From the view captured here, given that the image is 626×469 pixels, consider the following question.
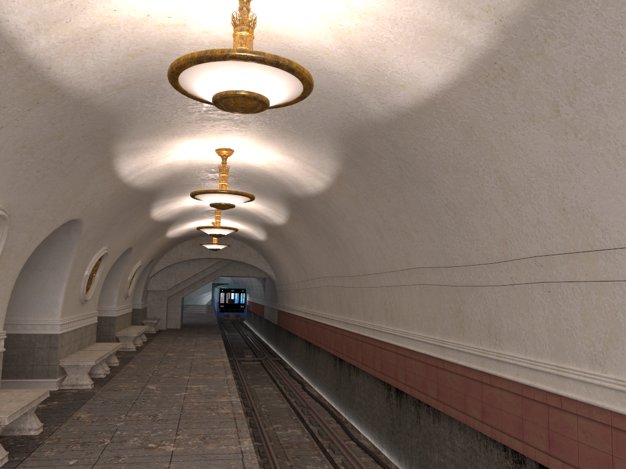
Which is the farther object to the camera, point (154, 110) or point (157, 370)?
point (157, 370)

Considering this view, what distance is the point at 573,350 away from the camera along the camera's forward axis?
455 centimetres

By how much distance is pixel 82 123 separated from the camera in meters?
5.63

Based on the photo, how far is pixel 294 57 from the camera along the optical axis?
501 cm

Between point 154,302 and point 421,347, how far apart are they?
1791cm

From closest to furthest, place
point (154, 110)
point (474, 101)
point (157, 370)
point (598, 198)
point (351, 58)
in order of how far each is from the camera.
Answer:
1. point (598, 198)
2. point (474, 101)
3. point (351, 58)
4. point (154, 110)
5. point (157, 370)

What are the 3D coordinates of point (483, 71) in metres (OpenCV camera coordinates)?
(1.25, -1.19, 3.97)

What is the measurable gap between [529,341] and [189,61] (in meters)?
3.95

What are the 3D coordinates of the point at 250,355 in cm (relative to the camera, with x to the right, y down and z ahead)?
(-258, 505, 2255)

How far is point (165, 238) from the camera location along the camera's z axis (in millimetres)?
18036

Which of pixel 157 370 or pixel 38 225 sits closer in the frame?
pixel 38 225

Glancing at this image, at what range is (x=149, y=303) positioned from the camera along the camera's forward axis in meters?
23.5

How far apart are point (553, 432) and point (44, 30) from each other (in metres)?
5.21

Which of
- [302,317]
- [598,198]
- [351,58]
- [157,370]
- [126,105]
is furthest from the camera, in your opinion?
[302,317]

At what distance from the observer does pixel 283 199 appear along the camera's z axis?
1146cm

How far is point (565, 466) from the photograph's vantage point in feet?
15.1

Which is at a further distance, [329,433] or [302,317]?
[302,317]

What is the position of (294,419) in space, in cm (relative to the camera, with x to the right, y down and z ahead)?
(-43, 427, 1252)

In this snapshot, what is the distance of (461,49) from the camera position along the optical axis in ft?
12.9

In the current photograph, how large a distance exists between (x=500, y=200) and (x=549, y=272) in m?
0.78

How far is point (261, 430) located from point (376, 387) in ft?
7.61

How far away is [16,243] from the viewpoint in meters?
6.61

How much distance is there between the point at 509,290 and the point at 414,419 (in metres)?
3.61
